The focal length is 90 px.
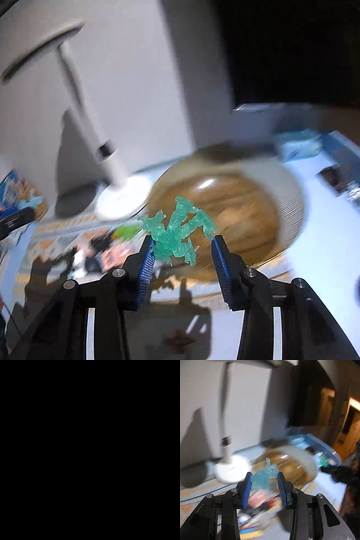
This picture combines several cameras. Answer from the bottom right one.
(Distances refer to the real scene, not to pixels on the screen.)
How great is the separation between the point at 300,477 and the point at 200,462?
1.652 feet

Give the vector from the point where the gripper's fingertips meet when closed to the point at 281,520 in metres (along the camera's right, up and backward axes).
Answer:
(0.053, -0.197, -0.079)

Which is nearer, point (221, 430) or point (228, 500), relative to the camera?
point (228, 500)

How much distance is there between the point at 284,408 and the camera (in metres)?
0.47

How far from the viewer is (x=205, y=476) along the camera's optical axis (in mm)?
276

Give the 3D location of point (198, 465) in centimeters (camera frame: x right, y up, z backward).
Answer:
(-34.5, -7.4, -30.1)

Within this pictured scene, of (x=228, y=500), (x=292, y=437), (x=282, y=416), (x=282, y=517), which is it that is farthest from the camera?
(x=292, y=437)

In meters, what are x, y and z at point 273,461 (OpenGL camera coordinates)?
(0.020, -0.059, -0.434)

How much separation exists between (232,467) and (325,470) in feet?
1.12

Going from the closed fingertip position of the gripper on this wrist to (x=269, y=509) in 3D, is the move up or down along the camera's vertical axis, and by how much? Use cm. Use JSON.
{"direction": "down", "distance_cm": 16.5}

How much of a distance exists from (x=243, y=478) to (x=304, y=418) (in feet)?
1.55

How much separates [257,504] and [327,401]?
0.94 m

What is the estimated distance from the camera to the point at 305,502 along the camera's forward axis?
5.9cm

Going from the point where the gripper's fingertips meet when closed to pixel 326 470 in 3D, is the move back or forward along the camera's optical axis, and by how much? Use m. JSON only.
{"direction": "forward", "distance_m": 0.054}

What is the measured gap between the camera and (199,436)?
0.26 metres

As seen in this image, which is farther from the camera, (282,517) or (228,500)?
(282,517)

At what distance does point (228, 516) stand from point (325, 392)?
836 millimetres

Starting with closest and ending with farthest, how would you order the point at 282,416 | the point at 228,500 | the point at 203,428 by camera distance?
the point at 228,500 → the point at 203,428 → the point at 282,416

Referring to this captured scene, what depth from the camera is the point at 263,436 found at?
1.628 ft

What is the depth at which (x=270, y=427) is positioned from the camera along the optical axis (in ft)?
1.60

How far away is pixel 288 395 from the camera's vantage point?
16.75 inches

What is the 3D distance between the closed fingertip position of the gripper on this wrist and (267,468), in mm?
14

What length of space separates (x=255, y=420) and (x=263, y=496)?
13.38 inches

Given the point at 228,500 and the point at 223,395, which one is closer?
the point at 228,500

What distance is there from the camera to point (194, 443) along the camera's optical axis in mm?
253

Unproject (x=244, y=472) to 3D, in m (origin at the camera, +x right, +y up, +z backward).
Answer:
(-0.103, -0.092, -0.332)

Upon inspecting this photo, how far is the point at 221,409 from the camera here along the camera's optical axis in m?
0.21
